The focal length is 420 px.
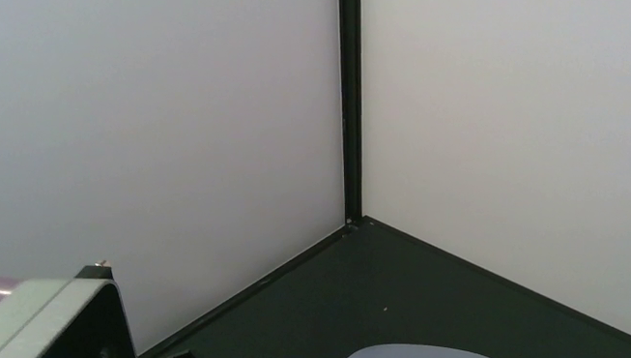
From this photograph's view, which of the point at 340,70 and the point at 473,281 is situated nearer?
the point at 473,281

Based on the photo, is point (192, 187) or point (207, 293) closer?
point (192, 187)

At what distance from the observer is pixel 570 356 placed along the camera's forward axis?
22.45 inches

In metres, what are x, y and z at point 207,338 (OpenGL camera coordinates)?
(-0.169, -0.249, -0.648)

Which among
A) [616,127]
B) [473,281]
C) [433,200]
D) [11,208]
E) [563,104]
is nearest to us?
[11,208]

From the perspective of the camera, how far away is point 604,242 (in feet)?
1.928

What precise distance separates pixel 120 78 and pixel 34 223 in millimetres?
209

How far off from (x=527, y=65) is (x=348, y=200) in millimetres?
472

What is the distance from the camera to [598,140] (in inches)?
21.72

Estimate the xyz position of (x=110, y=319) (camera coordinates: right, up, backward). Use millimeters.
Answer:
(-55, -38, -112)

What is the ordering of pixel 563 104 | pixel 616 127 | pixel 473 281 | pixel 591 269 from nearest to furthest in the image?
pixel 616 127 < pixel 563 104 < pixel 591 269 < pixel 473 281

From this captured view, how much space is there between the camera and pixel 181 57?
591mm

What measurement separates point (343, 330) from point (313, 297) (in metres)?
0.090

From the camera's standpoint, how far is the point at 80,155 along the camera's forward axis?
0.533 meters

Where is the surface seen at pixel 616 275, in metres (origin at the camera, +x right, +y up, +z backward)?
(0.439, -0.140, -0.588)

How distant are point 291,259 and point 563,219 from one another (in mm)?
499

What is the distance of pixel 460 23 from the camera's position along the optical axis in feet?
2.094

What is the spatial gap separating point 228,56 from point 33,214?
33.8cm

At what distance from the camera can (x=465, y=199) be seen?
73.8 cm

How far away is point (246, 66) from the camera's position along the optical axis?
0.670m

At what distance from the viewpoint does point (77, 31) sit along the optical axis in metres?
0.497

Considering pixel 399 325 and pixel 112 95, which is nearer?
pixel 112 95

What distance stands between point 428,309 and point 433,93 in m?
0.361
